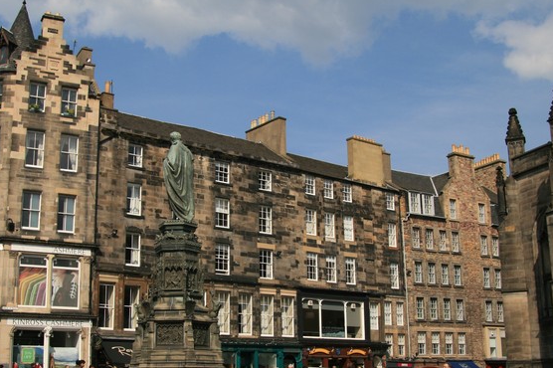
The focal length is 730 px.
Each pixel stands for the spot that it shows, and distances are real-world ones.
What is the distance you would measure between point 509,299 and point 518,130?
8.27 metres

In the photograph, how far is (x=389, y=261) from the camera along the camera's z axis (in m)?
50.7

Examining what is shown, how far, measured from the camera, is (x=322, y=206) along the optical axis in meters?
47.3

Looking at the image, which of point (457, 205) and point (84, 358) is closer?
point (84, 358)

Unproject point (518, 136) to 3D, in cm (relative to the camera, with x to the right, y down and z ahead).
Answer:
(1173, -228, 3575)

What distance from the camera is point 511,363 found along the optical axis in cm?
3342

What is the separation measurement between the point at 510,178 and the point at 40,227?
22.8 metres

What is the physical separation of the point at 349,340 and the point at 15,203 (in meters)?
22.3

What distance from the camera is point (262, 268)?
4330 cm

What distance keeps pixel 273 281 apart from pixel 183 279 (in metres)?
23.9

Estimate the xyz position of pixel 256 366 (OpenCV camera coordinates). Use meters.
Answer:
(-1.15, 10.28, 40.86)

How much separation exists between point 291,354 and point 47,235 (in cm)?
1624

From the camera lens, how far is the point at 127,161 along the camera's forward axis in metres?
39.2

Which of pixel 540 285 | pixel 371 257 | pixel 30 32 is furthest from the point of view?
pixel 371 257

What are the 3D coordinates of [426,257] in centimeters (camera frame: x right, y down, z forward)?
(1093, 534, 5346)

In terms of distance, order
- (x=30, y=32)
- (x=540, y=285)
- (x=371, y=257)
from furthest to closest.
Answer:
(x=371, y=257) > (x=30, y=32) > (x=540, y=285)

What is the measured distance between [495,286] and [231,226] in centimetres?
2520

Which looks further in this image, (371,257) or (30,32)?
(371,257)

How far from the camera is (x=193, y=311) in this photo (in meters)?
19.4

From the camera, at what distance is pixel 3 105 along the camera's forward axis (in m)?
36.0

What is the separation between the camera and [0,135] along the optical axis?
35.7 meters

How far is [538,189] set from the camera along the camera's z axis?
3406 cm

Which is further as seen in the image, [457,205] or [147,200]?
[457,205]
